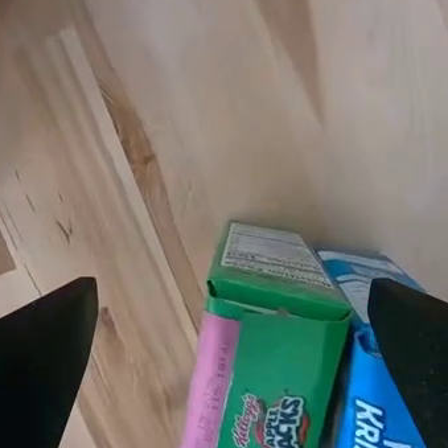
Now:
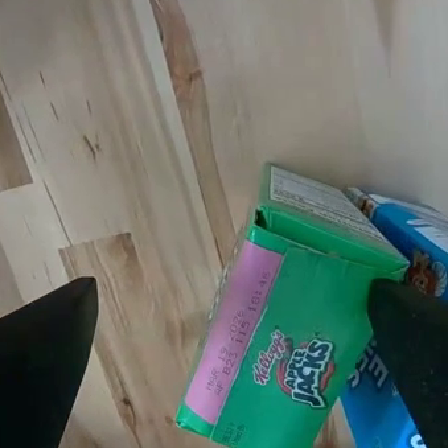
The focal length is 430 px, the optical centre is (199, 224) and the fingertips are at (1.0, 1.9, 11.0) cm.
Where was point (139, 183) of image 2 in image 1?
[110, 259]
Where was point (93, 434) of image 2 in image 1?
out of view
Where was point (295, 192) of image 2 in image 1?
[249, 250]
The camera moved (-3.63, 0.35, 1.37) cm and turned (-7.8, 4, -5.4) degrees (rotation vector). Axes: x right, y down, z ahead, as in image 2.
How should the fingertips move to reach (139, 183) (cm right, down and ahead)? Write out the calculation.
In image 1: (110, 259)
Lens distortion: small
Corrected for the turn = (110, 259) rotated by (7.8, -4, 5.4) degrees = (78, 190)
Parallax in x = 78 - 139 = -61 px
Pixels from centre = 78 - 199 = -121 px
Depth = (focal length * move right - pixels from centre * move ahead) / parallax = (430 * (-3.63) - (-121) * 1.37) / (-61) = (-1560.9 - (-165.77)) / (-61) = -1395.13 / (-61) = 22.9 cm
Right of the camera = (x - centre x) * depth / focal length = (139 - 199) * 22.9 / 430 = -3.2 cm
Down from the camera = (y - centre y) * depth / focal length = (183 - 224) * 22.9 / 430 = -2.2 cm
From the fingertips = (right, down, depth) - fingertips = (-3.2, -2.2, 22.9) - (1.0, 1.9, 11.0) = (-4.2, -4.1, 11.9) cm
Would the fingertips close on that exact spot? no
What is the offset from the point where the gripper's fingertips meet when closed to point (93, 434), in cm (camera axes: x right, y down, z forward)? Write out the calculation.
In image 1: out of view, so can't triangulate
Depth ~ 27.6 cm
Right of the camera ~ -6.9 cm
Down from the camera ~ 13.6 cm
From the fingertips = (right, down, depth) - fingertips = (-6.9, 13.6, 27.6) - (1.0, 1.9, 11.0) = (-7.9, 11.7, 16.6) cm
Would the fingertips close on that exact spot? no
